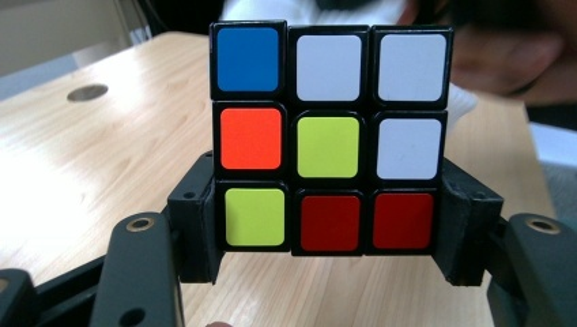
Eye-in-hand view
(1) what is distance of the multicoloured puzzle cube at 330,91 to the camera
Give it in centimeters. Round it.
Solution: 8
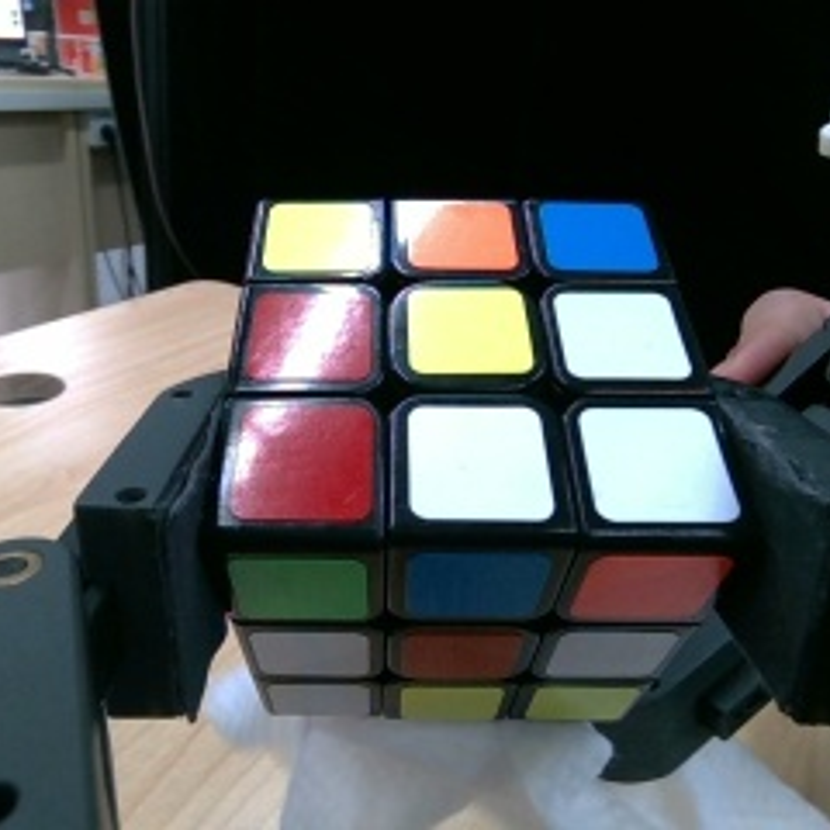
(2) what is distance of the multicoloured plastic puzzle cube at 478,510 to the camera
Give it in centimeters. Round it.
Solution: 8
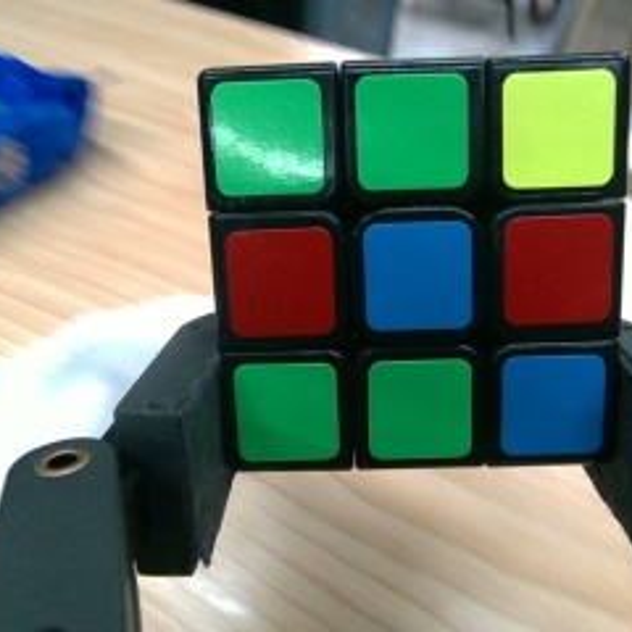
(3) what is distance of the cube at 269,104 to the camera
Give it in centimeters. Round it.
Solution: 8
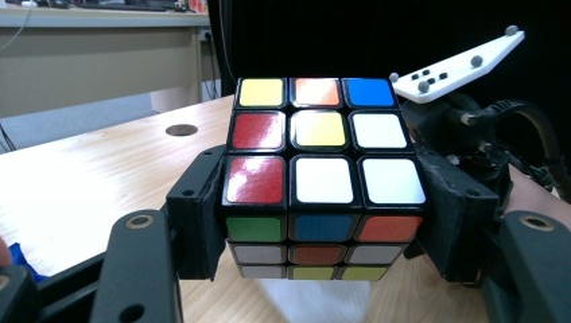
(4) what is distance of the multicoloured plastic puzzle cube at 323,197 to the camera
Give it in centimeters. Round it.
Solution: 8
